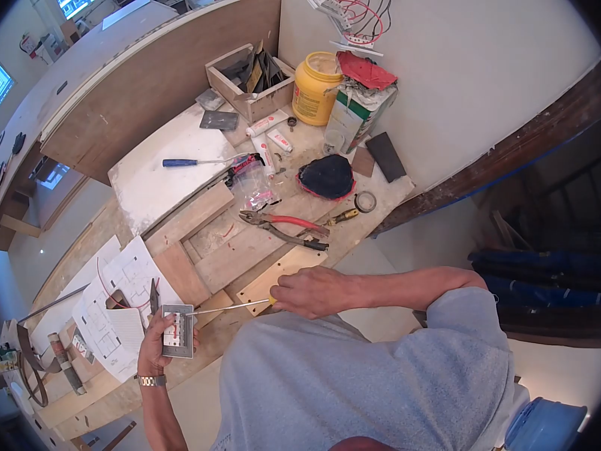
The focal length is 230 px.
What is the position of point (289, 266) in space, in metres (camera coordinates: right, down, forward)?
(-0.028, 0.107, 0.601)

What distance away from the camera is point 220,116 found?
2.183 ft

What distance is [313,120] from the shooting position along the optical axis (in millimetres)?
687

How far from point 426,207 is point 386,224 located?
0.344 meters

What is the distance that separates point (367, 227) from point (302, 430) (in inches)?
22.59

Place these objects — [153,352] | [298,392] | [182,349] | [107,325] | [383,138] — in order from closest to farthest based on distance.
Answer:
1. [298,392]
2. [153,352]
3. [182,349]
4. [107,325]
5. [383,138]

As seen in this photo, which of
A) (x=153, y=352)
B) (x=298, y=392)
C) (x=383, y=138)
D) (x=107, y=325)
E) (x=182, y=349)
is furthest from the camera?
(x=383, y=138)

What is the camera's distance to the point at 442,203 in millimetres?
683

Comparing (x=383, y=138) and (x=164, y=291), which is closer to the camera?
(x=164, y=291)

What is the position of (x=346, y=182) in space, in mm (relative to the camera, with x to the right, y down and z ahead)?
(127, -116, 616)

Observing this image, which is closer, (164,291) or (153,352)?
(153,352)

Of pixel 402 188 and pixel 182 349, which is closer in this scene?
pixel 182 349

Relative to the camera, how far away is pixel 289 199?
0.616 m

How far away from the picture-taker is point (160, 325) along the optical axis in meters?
0.361

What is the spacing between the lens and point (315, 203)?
61.7cm

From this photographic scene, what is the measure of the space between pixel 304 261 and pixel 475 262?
2132 millimetres

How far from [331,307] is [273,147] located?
521mm

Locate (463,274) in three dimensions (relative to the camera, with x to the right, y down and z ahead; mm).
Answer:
(299, 90, 340)

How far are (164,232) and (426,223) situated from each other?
192.4 cm

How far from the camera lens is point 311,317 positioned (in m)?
0.372

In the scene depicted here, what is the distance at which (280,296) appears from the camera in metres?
0.361

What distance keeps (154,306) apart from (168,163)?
0.409 m

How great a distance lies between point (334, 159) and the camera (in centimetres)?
65.4
